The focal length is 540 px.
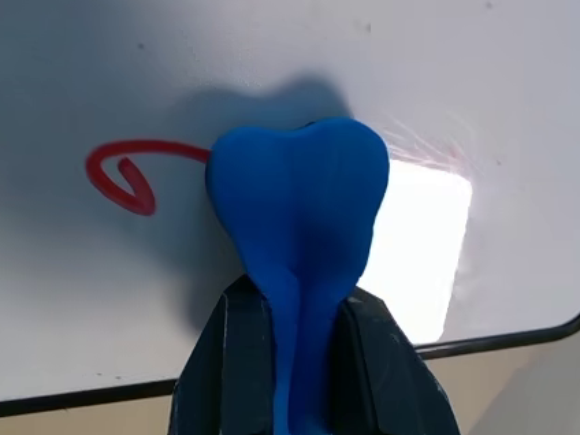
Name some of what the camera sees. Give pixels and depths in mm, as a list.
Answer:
- eraser [297,219]: 105 mm

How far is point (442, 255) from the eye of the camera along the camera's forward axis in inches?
5.66

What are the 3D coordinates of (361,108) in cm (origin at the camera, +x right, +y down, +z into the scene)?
(1.6, -2.4, 12.4)

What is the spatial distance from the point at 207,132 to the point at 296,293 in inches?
1.61

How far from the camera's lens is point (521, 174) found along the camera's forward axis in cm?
13.8

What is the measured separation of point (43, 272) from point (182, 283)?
0.110 feet

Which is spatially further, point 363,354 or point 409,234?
point 409,234

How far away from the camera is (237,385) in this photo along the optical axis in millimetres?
83

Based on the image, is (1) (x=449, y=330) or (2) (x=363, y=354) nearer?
(2) (x=363, y=354)

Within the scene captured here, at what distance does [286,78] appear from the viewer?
0.389 ft

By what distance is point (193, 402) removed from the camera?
0.08 meters

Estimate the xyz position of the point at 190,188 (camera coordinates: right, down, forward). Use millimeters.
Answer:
(-23, -7, 124)

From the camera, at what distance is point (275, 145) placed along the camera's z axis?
10.0cm

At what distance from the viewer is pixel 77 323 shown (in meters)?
0.13

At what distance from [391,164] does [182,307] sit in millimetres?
63

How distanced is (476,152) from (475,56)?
2.2 cm

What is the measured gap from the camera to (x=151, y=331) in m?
0.14

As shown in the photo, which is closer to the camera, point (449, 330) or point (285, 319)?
point (285, 319)
